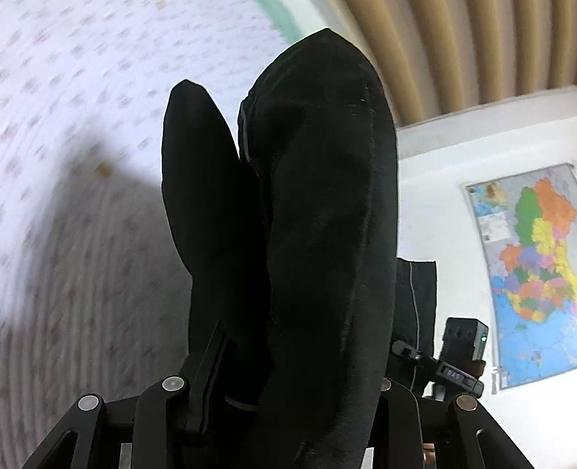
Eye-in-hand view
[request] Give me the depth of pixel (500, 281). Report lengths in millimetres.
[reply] Approximately 1022 mm.
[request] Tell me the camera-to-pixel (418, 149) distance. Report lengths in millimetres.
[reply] Approximately 1194 mm.
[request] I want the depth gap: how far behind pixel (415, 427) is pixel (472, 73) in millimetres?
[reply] Approximately 830 mm.
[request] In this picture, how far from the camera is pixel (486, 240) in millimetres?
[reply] Approximately 1103 mm.
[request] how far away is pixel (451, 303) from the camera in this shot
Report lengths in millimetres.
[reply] Approximately 1110 mm.
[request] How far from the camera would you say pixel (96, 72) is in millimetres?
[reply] Approximately 258 mm.
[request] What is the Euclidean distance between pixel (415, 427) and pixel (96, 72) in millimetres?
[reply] Approximately 409 mm.
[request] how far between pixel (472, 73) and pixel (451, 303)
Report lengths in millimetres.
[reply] Approximately 966 mm.
